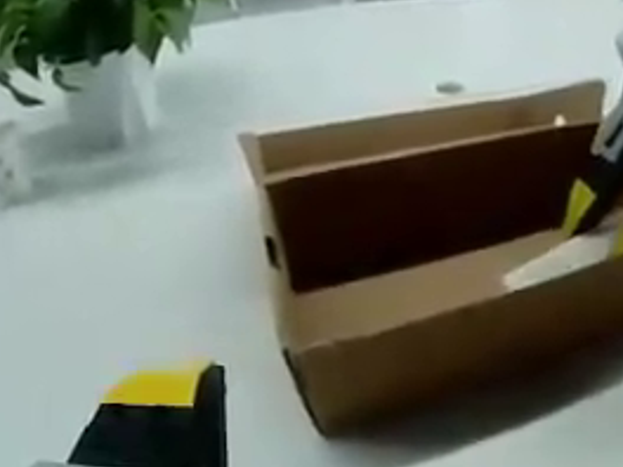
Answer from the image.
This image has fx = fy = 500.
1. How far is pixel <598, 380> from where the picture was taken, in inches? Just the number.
11.0
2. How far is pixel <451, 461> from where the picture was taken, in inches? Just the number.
10.5
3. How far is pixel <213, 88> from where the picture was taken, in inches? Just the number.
30.3
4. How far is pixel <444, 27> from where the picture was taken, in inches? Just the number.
35.0
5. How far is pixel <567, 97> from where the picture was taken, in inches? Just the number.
16.6
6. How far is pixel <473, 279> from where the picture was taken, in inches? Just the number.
14.7
